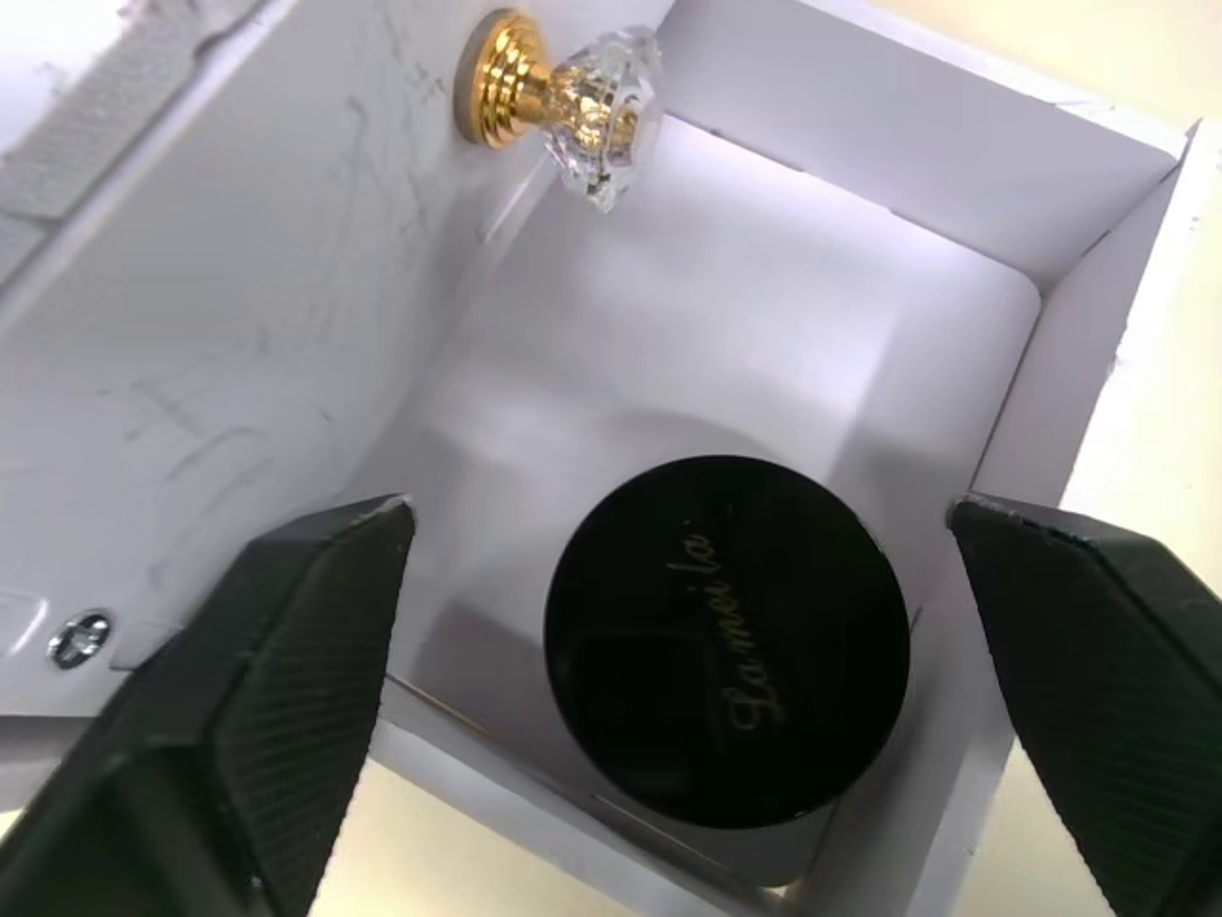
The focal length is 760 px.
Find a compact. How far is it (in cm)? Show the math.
Position in the image: (724, 639)
Opposite edges: (593, 510), (859, 776)
Size in pixels = sqrt((859 - 593)^2 + (776 - 510)^2) = 376 px
Real size: about 4.2 cm
Distance from the camera = focal length * real size / size in pixels = 760 * 4.2 / 376 = 8.5 cm
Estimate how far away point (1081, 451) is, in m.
0.097
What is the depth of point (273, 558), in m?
0.068
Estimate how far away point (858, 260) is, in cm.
15.4
